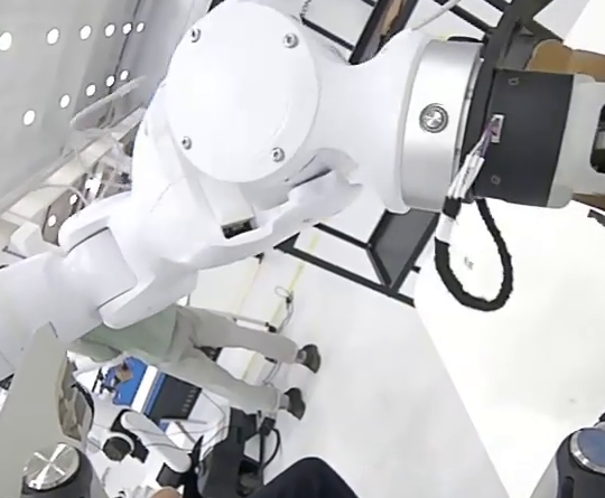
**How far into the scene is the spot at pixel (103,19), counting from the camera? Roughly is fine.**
~611 cm

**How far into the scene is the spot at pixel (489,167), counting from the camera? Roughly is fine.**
~21 cm

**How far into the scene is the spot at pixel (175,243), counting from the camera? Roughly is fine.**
~30 cm

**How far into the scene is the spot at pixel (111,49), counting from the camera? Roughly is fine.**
~617 cm

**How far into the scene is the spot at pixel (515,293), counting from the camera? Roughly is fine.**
~50 cm

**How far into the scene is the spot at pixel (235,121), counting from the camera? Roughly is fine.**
~23 cm

